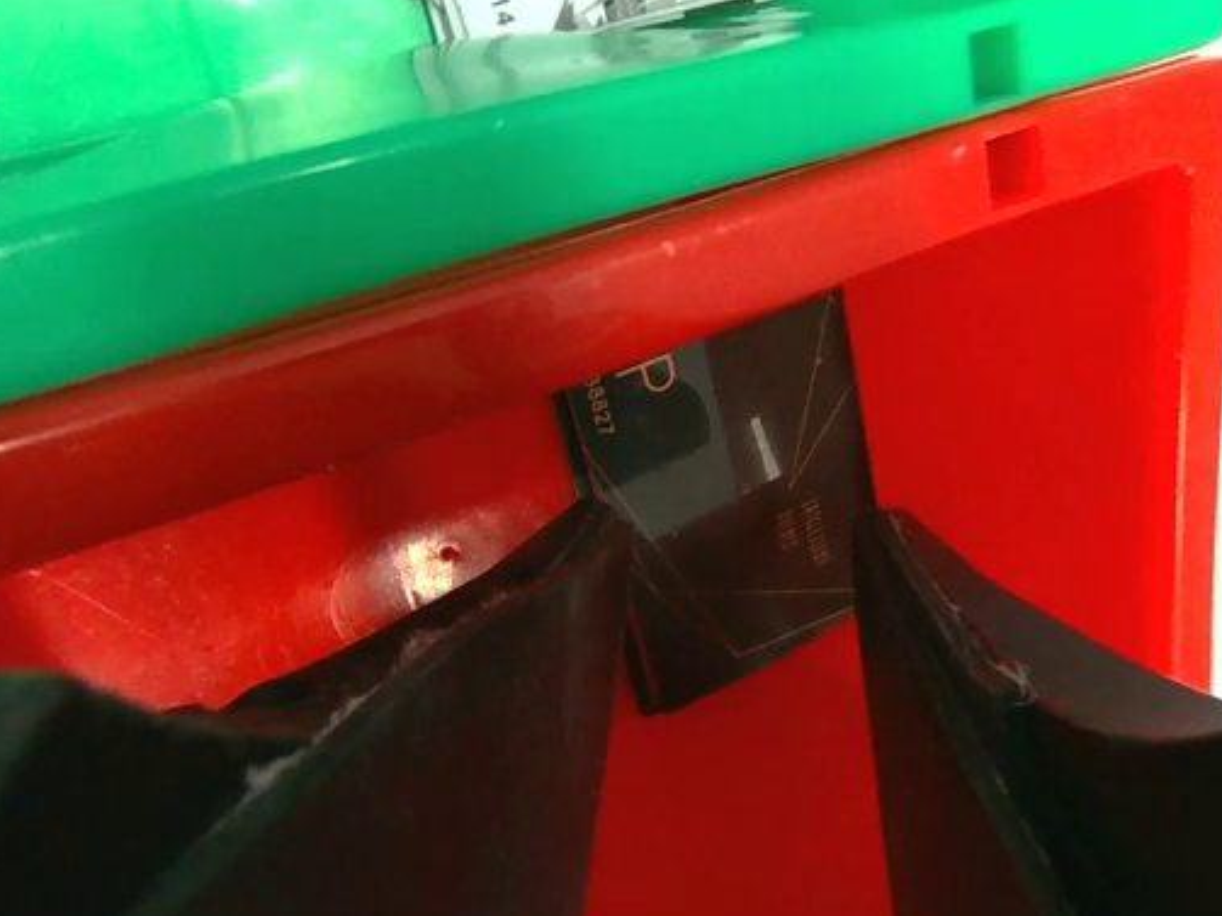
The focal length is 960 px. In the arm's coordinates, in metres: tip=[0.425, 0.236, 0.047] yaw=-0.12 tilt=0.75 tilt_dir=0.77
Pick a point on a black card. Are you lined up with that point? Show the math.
Black card: pixel (722, 443)
Going straight down, the gripper lands at: (684, 475)
Offset right in the image ≈ 0.007 m
Offset up in the image ≈ 0.005 m
Image right, in the arm's axes = (cos(yaw), sin(yaw)) = (cos(-0.12), sin(-0.12)) = (0.993, -0.120)
Image up, in the arm's axes = (-sin(yaw), cos(yaw)) = (0.120, 0.993)
Move = offset right × image right + offset up × image up = 0.007 × (0.993, -0.120) + 0.005 × (0.120, 0.993) = (0.008, 0.004) m
Goal = tip + move = (0.425, 0.236) + (0.008, 0.004) = (0.433, 0.240) m
Distance to move = √(0.008² + 0.004²) = 0.009 m
Lined up (within 0.02 m)? 0.009 < 0.02, so yes
